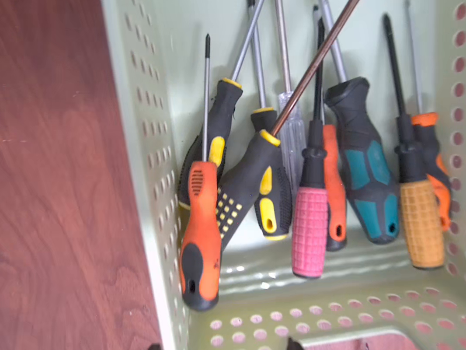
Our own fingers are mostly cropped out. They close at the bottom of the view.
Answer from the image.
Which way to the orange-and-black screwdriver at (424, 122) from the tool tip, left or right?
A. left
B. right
B. right
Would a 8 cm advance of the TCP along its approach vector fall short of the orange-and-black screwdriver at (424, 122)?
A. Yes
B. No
A. Yes
